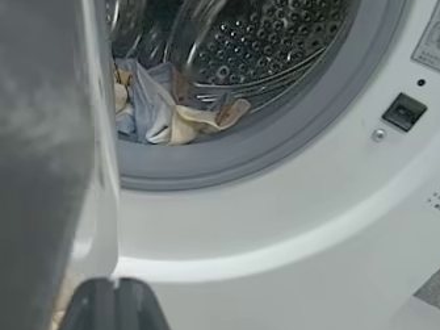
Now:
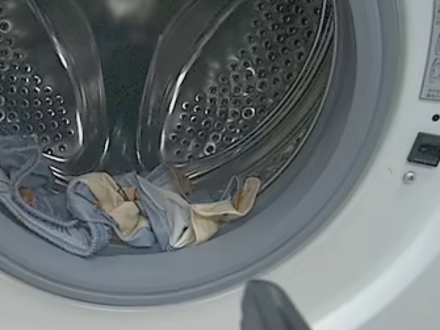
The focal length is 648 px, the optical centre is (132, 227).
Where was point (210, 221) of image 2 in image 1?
[190, 127]
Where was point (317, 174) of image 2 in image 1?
[294, 104]
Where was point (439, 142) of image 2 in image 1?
[417, 108]
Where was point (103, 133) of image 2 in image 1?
[136, 29]
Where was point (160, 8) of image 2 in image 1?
out of view
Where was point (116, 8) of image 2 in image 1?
out of view
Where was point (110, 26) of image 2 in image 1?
out of view
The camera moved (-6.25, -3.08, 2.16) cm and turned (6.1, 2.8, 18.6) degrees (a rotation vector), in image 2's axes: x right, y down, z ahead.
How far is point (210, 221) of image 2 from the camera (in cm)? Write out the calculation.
In image 1: (190, 127)
Lens distortion: small
With the camera's turn undone = (190, 127) rotated by (-6.1, -2.8, -18.6) degrees = (135, 188)
Shift in x = 135 − 210 = -75 px
Pixels from centre = 135 − 132 = 3 px
Depth = (focal length × move right − pixels from centre × move ahead) ÷ shift = (648 × (-6.25) − 3 × 2.16) ÷ (-75) = (-4050 − 6.48) ÷ (-75) = -4056.48 ÷ (-75) = 54.1 cm
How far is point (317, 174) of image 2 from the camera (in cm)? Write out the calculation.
In image 1: (294, 104)
Lens distortion: small
With the camera's turn undone = (294, 104) rotated by (-6.1, -2.8, -18.6) degrees = (223, 135)
Shift in x = 223 − 317 = -94 px
Pixels from centre = 223 − 132 = 91 px
Depth = (focal length × move right − pixels from centre × move ahead) ÷ shift = (648 × (-6.25) − 91 × 2.16) ÷ (-94) = (-4050 − 196.56) ÷ (-94) = -4246.56 ÷ (-94) = 45.2 cm
